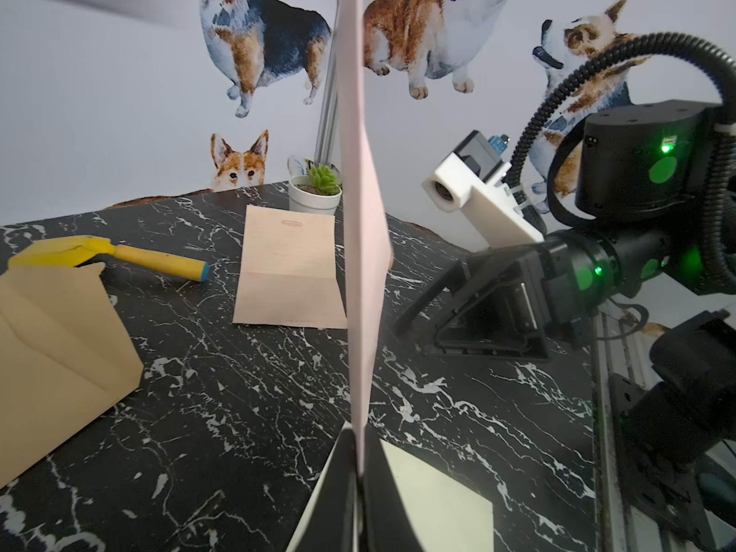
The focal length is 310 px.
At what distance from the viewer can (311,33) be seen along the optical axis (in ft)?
2.217

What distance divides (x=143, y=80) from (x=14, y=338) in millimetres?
389

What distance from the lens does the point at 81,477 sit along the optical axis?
0.208 metres

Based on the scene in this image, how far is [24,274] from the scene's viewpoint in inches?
12.19

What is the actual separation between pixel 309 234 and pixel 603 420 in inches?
17.86

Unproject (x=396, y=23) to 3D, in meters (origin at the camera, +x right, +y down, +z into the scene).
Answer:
(0.062, -0.522, 0.671)

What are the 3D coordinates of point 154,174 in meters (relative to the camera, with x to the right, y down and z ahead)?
(-0.375, -0.168, 0.529)

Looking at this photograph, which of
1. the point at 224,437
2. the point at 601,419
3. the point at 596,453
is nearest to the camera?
the point at 224,437

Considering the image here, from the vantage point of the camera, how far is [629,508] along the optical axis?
0.996 ft

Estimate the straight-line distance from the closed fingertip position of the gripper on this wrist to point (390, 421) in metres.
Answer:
0.228

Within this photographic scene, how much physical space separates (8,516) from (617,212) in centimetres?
42.2

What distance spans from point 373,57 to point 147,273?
659 mm

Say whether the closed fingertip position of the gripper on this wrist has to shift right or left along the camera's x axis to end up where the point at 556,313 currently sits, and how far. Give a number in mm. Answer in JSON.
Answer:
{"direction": "right", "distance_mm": 112}

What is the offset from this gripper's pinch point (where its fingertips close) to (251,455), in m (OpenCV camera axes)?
(-0.091, 0.086, 0.152)

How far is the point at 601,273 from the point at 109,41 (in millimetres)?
632

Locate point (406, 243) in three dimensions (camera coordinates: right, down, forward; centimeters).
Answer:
(7.9, -6.4, 64.5)

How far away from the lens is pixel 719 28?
1.481 ft

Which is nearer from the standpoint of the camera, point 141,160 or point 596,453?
point 596,453

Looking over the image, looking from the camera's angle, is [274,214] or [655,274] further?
[274,214]

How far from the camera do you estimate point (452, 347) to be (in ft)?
0.648

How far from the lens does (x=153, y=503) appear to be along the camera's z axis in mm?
208

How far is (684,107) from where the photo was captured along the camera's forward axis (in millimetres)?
192

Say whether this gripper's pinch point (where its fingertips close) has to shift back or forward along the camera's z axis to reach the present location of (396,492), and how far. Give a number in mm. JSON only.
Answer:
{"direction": "back", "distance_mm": 26}

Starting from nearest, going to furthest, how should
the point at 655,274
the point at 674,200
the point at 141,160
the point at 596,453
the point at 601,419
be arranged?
the point at 674,200
the point at 655,274
the point at 596,453
the point at 601,419
the point at 141,160

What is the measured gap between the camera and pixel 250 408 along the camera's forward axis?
0.912 feet

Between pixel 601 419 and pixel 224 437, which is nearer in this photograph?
pixel 224 437

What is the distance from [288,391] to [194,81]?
527mm
